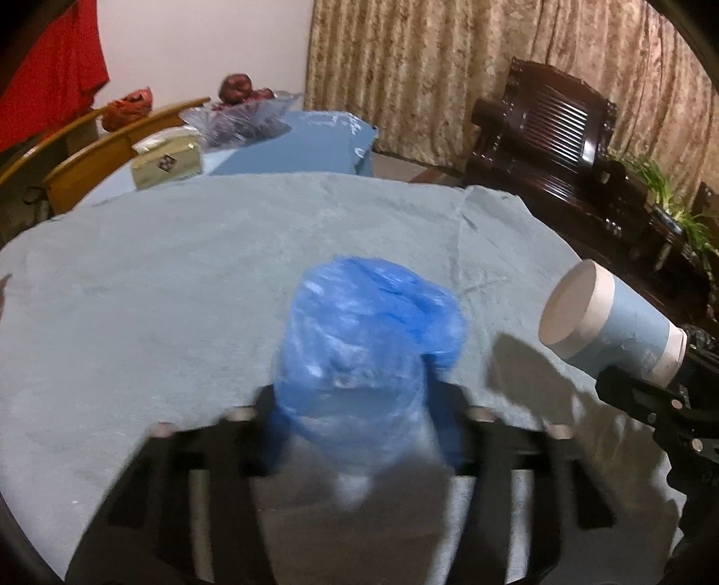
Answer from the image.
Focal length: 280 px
Give me the depth of point (296, 122). Use inches. Answer in a sentence.
Its depth is about 22.9 inches.

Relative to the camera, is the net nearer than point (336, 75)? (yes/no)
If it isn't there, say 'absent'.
absent

For point (475, 371) and the translucent blue plastic bag, which is farther from the camera? Tell me briefly. If it isn't there, say 'absent'.
Point (475, 371), by depth.

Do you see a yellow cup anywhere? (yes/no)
No.

